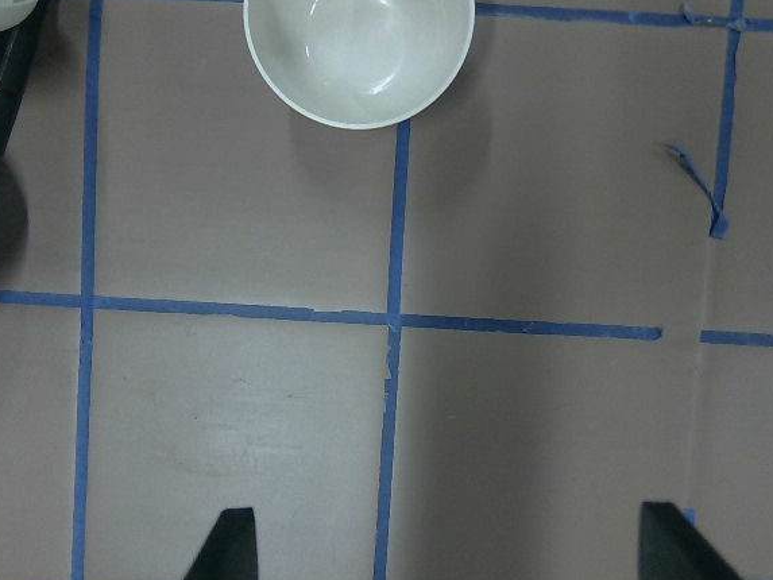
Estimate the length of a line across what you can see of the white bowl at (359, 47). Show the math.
Actual size ≈ 14.2 cm
Opposite edges: (250, 48), (467, 48)
Size in pixels = 467 − 250 = 217 px
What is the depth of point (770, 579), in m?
0.50
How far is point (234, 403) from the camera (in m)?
0.49
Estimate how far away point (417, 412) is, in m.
0.49
